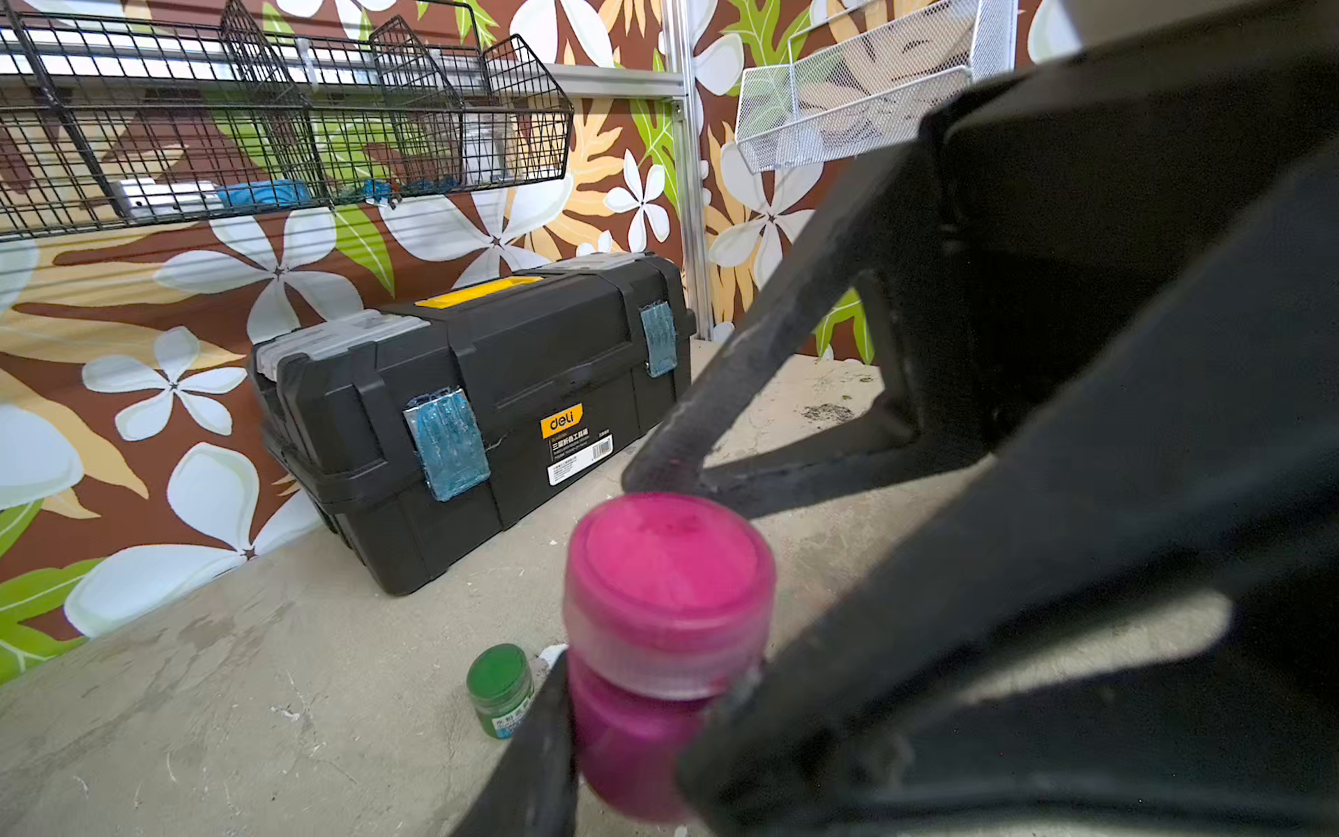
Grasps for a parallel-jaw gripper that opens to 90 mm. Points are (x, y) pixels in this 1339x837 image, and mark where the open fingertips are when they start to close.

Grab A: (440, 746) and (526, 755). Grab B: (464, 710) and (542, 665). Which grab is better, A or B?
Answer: B

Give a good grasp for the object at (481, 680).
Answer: [[461, 734], [552, 674]]

